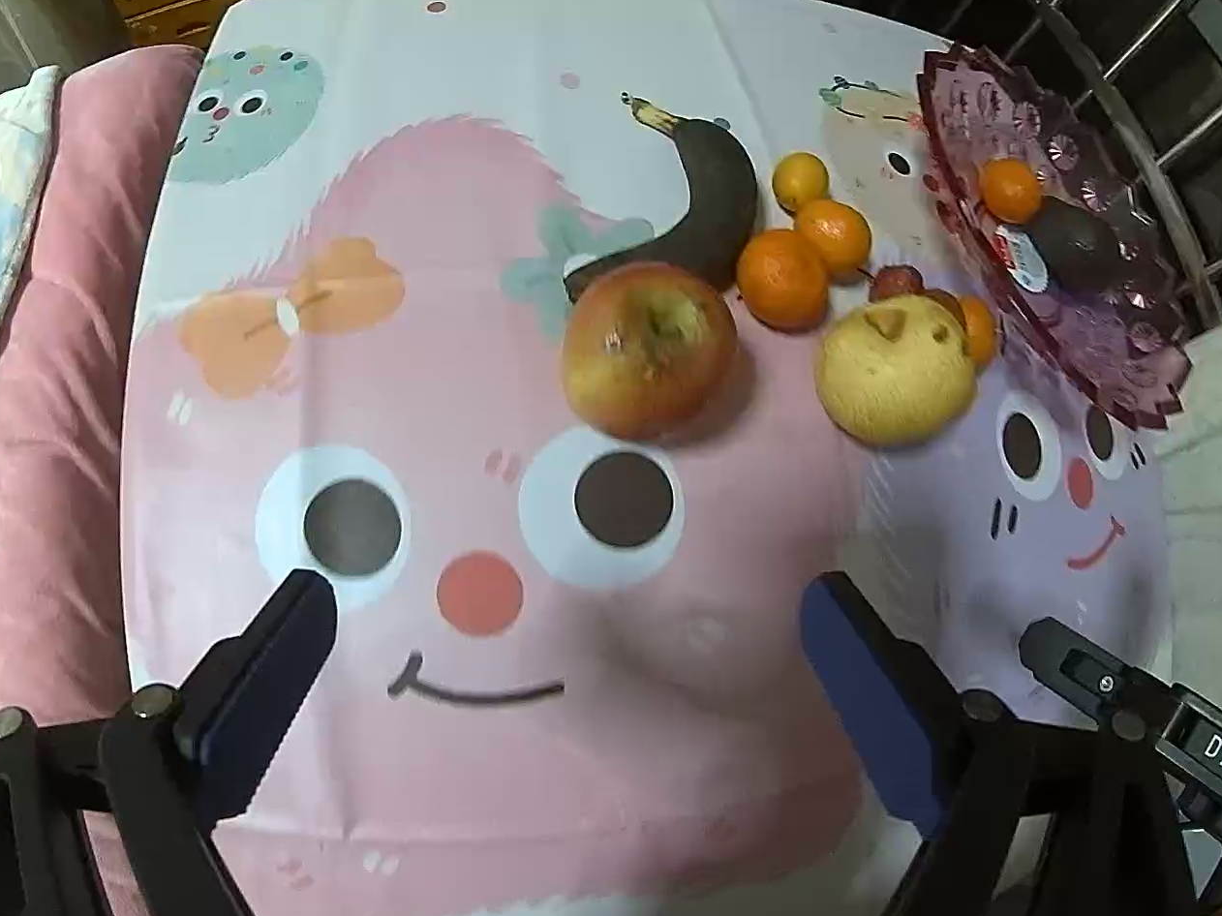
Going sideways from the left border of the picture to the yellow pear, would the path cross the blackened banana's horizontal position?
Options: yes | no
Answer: yes
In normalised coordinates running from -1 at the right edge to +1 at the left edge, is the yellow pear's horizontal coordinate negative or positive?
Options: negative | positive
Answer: negative
